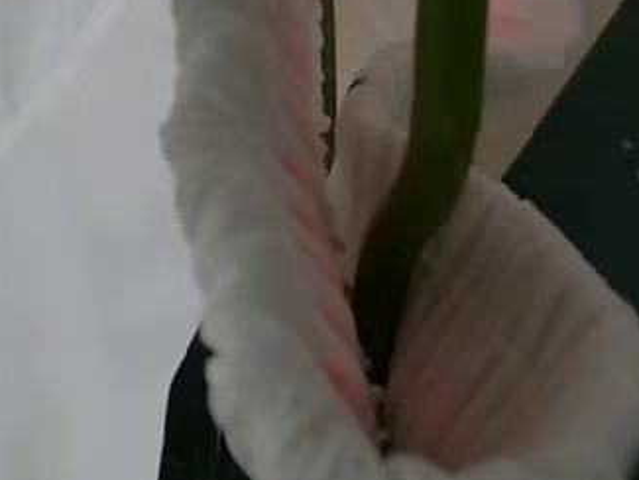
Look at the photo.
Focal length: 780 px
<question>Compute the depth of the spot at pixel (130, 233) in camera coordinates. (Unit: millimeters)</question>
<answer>288 mm</answer>
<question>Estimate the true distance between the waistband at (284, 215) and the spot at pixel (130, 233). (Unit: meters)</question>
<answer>0.208 m</answer>
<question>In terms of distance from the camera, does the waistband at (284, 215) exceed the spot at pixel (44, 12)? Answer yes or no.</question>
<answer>No</answer>
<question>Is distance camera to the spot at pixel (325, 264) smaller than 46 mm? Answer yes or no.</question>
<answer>No</answer>
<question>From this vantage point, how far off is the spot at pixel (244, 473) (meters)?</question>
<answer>0.076 m</answer>
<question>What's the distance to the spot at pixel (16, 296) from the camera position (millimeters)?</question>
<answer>302 mm</answer>
